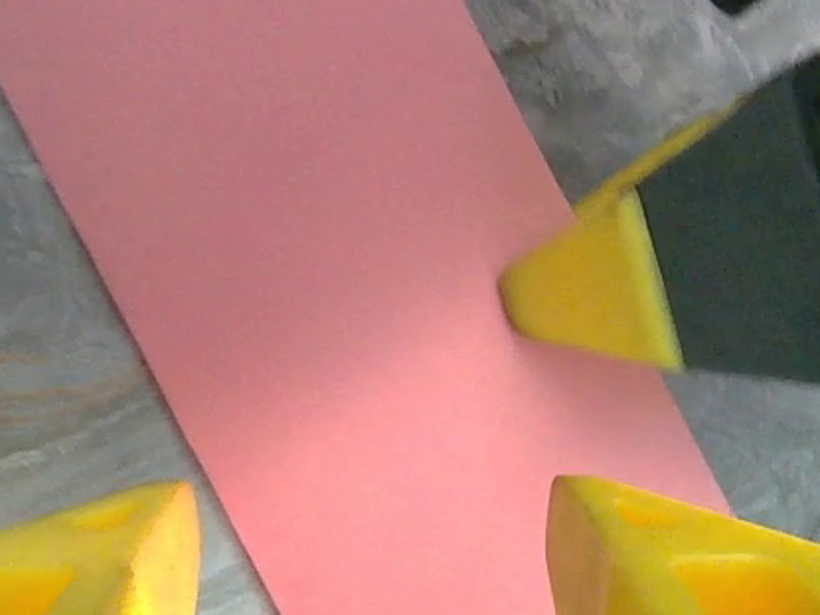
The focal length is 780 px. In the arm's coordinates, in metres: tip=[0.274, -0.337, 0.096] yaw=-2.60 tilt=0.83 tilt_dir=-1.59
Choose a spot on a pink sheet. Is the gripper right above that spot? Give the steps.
Pink sheet: pixel (311, 210)
Going straight down, the gripper lands at: (177, 476)
Gap right in the image ≈ 0.029 m
Gap up in the image ≈ 0.060 m
Image right, in the arm's axes = (cos(yaw), sin(yaw)) = (cos(-2.60), sin(-2.60)) = (-0.857, -0.516)
Image up, in the arm's axes = (-sin(yaw), cos(yaw)) = (0.516, -0.857)
Move = gap right * image right + gap up * image up = 0.029 * (-0.857, -0.516) + 0.060 * (0.516, -0.857) = (0.006, -0.066) m
Target = tip + move = (0.274, -0.337) + (0.006, -0.066) = (0.280, -0.403) m
Distance to move = sqrt(0.006^2 + (-0.066)^2) = 0.066 m
Lined up (within 0.02 m)? 0.066 >= 0.02, so no
